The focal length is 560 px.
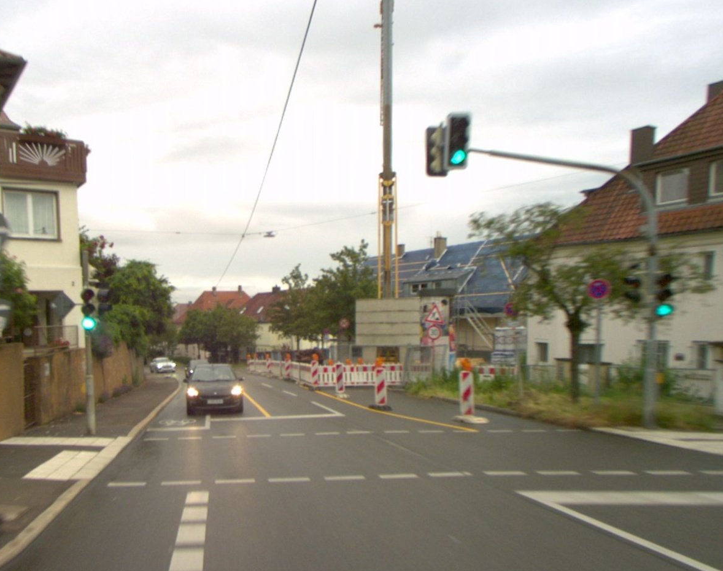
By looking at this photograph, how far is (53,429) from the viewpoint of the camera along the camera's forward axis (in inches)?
454

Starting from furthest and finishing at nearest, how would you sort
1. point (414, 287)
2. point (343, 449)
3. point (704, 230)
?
point (414, 287)
point (704, 230)
point (343, 449)

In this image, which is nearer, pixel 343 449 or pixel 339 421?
pixel 343 449

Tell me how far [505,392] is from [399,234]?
13851 mm

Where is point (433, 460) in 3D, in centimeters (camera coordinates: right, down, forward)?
(104, 279, 916)

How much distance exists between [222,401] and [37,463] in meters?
8.43

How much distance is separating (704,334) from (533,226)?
11132mm

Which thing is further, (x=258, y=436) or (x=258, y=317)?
(x=258, y=317)

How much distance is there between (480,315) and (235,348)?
39.0 m

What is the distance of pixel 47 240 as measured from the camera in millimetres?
15207

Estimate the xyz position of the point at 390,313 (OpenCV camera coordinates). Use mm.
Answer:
(1074, 1464, 29336)

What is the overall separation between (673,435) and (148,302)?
81.0 feet

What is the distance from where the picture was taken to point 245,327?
201 feet

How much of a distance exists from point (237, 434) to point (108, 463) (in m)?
3.93

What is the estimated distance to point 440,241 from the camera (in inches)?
1917

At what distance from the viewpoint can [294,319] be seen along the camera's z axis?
149 ft

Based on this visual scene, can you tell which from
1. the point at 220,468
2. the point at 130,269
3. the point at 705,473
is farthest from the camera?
the point at 130,269

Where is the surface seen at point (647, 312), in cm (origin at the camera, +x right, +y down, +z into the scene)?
(591, 73, 1438)

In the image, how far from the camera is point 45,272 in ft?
48.8

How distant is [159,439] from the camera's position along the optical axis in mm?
11048

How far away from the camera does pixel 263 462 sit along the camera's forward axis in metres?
8.92

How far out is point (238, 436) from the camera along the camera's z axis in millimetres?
11571
